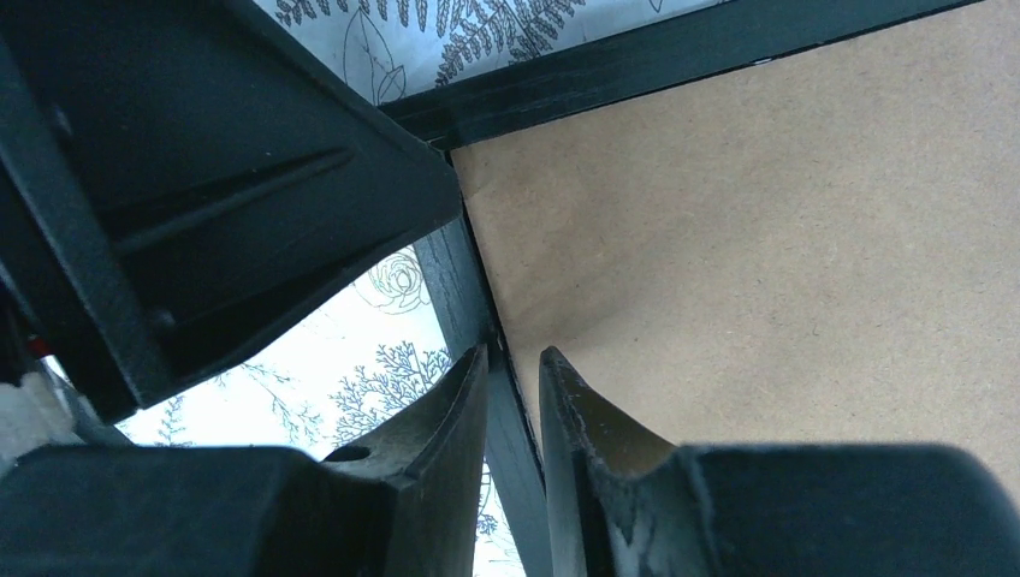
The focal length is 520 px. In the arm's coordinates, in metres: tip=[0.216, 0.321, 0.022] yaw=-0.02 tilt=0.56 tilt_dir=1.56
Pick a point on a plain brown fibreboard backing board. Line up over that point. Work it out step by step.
Plain brown fibreboard backing board: pixel (748, 231)
Where the gripper would land: (512, 340)
Offset right in the image ≈ 0.067 m
Offset up in the image ≈ 0.035 m
Image right, in the arm's axes = (cos(yaw), sin(yaw)) = (cos(-0.02), sin(-0.02)) = (1.000, -0.020)
Image up, in the arm's axes = (-sin(yaw), cos(yaw)) = (0.020, 1.000)
Move = offset right * image right + offset up * image up = 0.067 * (1.000, -0.020) + 0.035 * (0.020, 1.000) = (0.068, 0.034) m
Goal = tip + move = (0.216, 0.321) + (0.068, 0.034) = (0.284, 0.355) m
Distance to move = sqrt(0.068^2 + 0.034^2) = 0.076 m
Lined up to begin with (within 0.02 m)? 0.076 >= 0.02, so no
